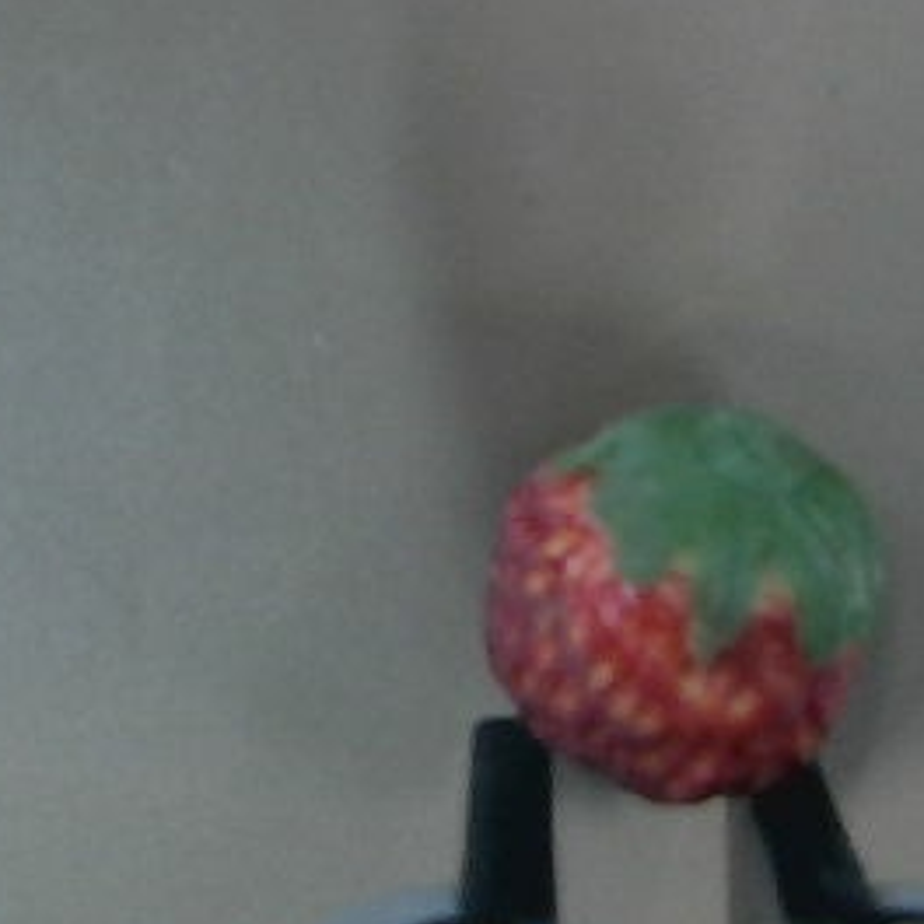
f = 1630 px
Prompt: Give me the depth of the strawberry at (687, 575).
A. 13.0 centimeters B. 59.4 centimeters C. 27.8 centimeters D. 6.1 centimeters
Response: A.

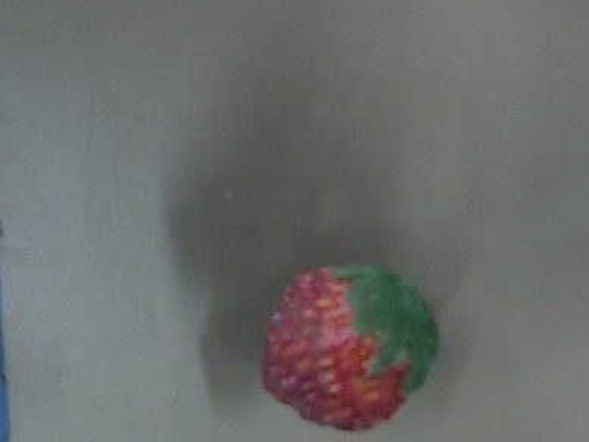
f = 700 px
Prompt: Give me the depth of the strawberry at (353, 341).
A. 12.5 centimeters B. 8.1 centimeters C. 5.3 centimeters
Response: A.

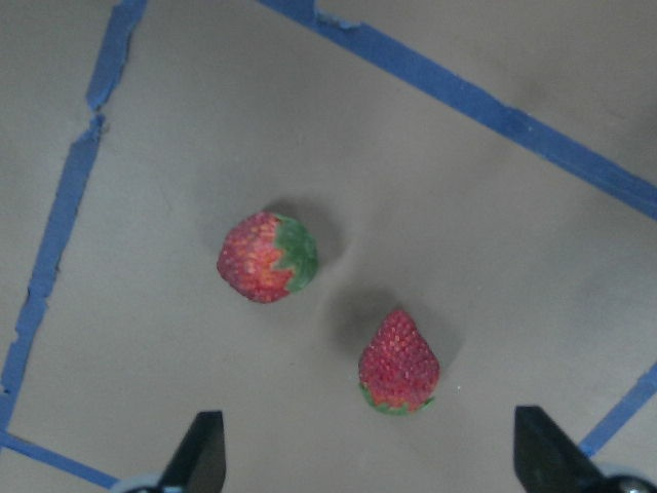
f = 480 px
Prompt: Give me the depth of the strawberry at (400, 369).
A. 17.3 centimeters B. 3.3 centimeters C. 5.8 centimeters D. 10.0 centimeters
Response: A.

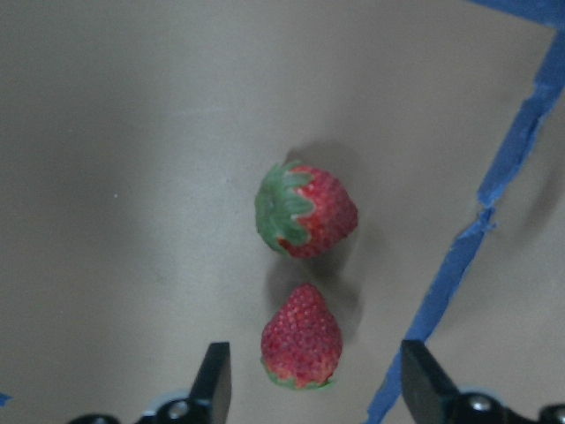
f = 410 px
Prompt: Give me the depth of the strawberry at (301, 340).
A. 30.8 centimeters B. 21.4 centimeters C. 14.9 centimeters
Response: C.

